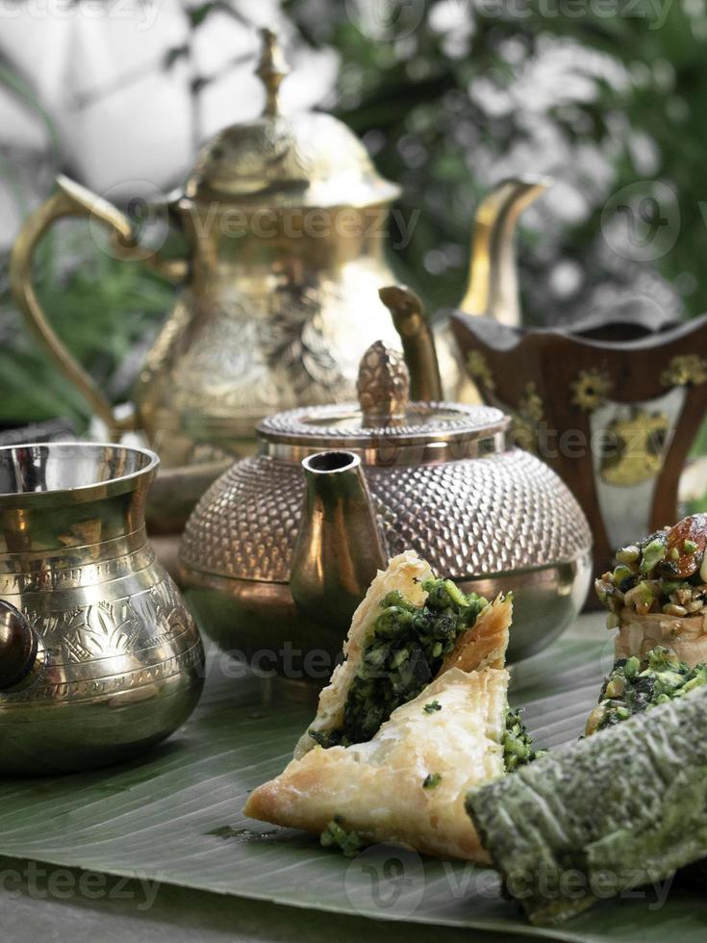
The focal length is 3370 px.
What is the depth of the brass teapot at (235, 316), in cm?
103.2
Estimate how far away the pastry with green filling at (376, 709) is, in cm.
83.1
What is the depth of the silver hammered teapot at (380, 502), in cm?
91.4
